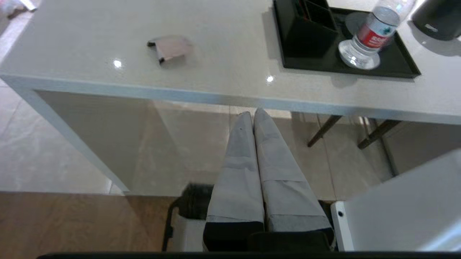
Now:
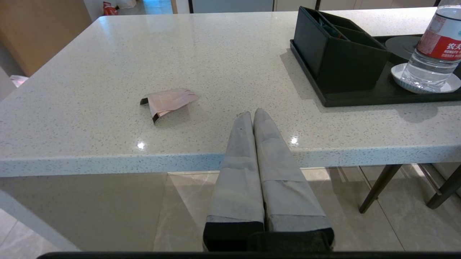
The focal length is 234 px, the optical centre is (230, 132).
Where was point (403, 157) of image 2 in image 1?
[323, 110]
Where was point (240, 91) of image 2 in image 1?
[225, 44]
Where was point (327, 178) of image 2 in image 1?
[289, 117]
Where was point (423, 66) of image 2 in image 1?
[356, 47]
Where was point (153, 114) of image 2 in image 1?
[160, 57]
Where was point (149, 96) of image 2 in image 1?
[156, 41]
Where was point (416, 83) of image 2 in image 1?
[351, 58]
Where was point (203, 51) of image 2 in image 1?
out of view
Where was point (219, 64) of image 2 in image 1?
[211, 16]
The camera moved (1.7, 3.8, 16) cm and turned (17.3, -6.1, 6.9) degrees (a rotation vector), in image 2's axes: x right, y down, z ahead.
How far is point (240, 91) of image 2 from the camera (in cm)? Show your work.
Match in image 1: (225, 44)
Lens distortion: small
Without the rotation = (225, 44) rotated by (-17.3, 6.1, -6.9) degrees = (244, 118)
Shift in y = 118 − 91 = 27 px
Pixels from centre = 118 − 132 = -14 px
Depth = (focal length × move down − pixels from centre × move ahead) / shift = (234 × 3.8 − (-14) × 16) / 27 = (889.2 − (-224)) / 27 = 1113.2 / 27 = 41.2 cm
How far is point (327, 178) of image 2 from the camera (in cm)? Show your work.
Match in image 1: (289, 117)
Lens distortion: small
Without the rotation = (289, 117) rotated by (-17.3, 6.1, -6.9) degrees = (320, 180)
Shift in x = 320 − 327 = -7 px, too small to triangulate
Depth ≈ 127.9 cm
